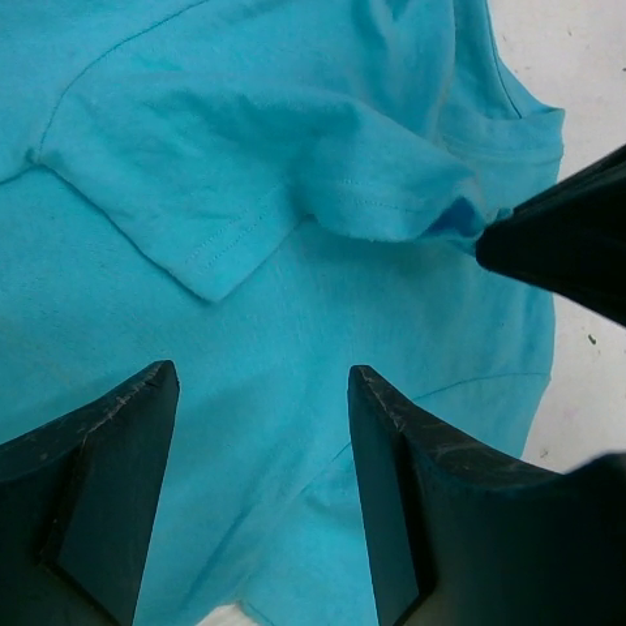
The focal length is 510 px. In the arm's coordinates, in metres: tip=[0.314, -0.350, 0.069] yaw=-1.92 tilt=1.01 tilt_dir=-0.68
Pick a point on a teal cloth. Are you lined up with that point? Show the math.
Teal cloth: at (245, 192)
Where the gripper would land if it went straight down: (204, 366)
Gap right in the image ≈ 0.013 m
Gap up in the image ≈ 0.066 m
Image right, in the arm's axes = (cos(yaw), sin(yaw)) = (cos(-1.92), sin(-1.92)) = (-0.342, -0.940)
Image up, in the arm's axes = (-sin(yaw), cos(yaw)) = (0.940, -0.342)
Move = gap right × image right + gap up × image up = 0.013 × (-0.342, -0.940) + 0.066 × (0.940, -0.342) = (0.058, -0.035) m
Target = tip + move = (0.314, -0.350) + (0.058, -0.035) = (0.372, -0.385) m
Distance to move = √(0.058² + (-0.035)²) = 0.068 m
Lined up (within 0.02 m)? 0.068 ≥ 0.02, so no
